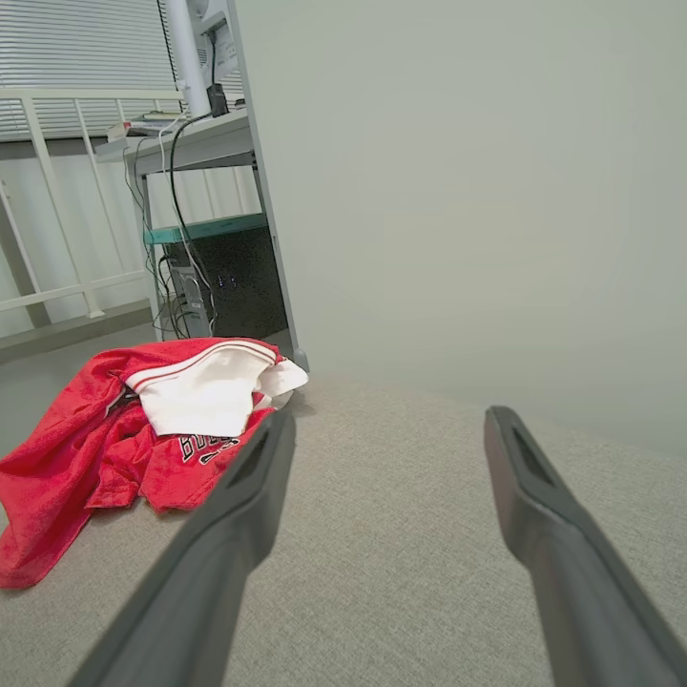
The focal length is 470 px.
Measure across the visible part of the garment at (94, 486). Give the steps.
Actual size ≈ 26.3 cm
Endpoints: (3, 587), (230, 338)
Size in the image = √((230 - 3)² + (587 - 338)²) = 337 px
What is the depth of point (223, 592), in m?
0.069
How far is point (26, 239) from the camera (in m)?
2.029
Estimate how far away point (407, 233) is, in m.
0.785
